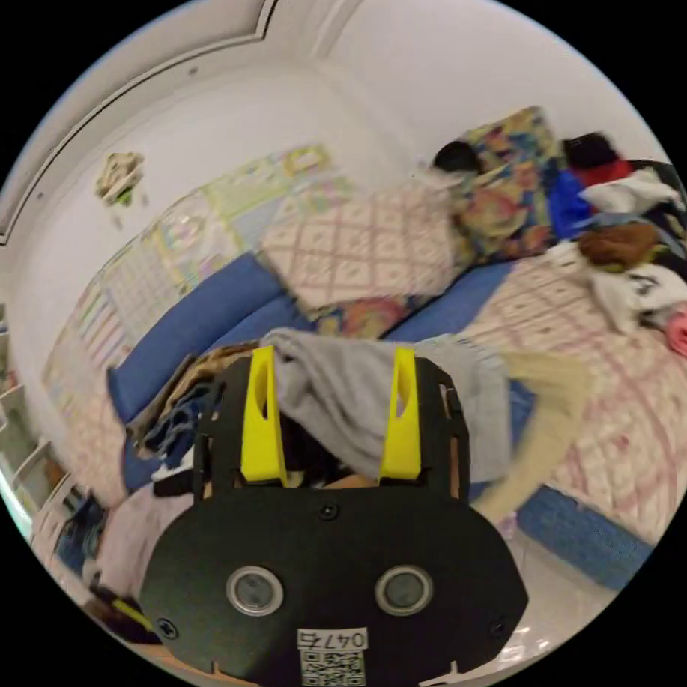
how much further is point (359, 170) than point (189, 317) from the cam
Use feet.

1.1ft

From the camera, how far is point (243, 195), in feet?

5.1ft

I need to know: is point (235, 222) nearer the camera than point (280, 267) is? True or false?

false

